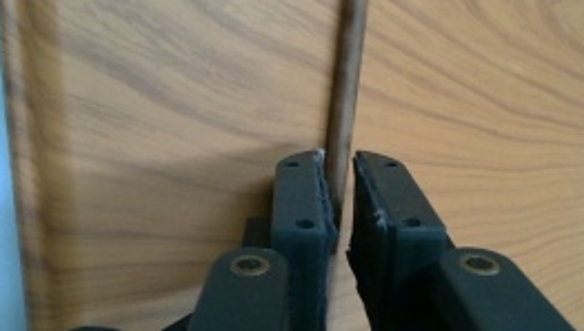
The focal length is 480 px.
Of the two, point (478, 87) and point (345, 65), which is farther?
point (478, 87)

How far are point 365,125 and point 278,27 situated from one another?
0.032 metres

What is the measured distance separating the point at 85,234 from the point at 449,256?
6.2 cm

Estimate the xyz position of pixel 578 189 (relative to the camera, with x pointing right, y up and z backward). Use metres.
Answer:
(0.112, -0.010, -0.185)

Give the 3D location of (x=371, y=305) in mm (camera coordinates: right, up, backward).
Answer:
(14, -25, -83)

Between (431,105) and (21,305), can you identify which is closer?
(21,305)

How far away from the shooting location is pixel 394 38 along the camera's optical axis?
13.3 centimetres

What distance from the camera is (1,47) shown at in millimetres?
79

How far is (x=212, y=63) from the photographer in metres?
0.102

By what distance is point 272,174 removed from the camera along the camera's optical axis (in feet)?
0.352

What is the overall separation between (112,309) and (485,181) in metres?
0.115

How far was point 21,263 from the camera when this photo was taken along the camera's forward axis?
0.080m

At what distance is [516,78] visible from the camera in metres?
0.165

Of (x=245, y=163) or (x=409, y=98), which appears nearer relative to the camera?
(x=245, y=163)

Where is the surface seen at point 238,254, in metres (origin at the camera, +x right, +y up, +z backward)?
(-0.008, -0.014, -0.073)

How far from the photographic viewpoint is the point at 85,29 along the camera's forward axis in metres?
0.089

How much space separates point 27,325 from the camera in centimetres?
8.0

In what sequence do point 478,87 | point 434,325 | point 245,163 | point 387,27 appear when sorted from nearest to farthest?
point 434,325 < point 245,163 < point 387,27 < point 478,87

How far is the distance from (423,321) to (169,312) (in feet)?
0.156

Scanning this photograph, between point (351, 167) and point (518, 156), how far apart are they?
0.278ft

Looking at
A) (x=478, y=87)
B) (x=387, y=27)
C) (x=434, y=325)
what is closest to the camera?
(x=434, y=325)

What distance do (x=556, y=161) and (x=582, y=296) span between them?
54mm

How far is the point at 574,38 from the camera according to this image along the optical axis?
0.631 ft
